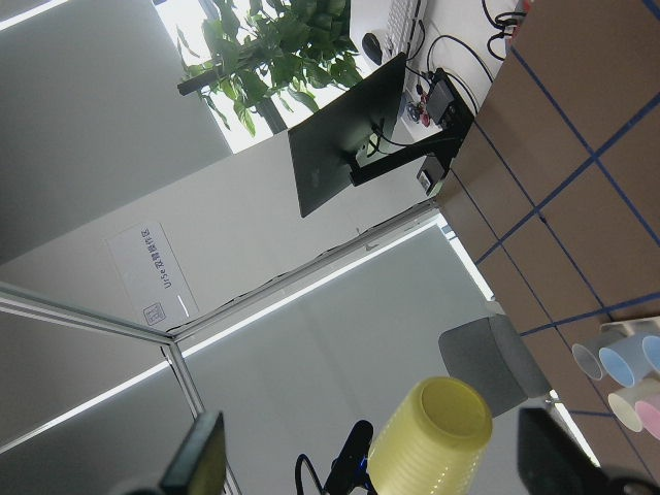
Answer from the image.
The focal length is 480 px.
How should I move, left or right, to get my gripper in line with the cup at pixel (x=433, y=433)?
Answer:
Right.
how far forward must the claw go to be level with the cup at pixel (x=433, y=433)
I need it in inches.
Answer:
Approx. 6.5 inches.
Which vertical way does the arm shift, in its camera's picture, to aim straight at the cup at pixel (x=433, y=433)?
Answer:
Down.
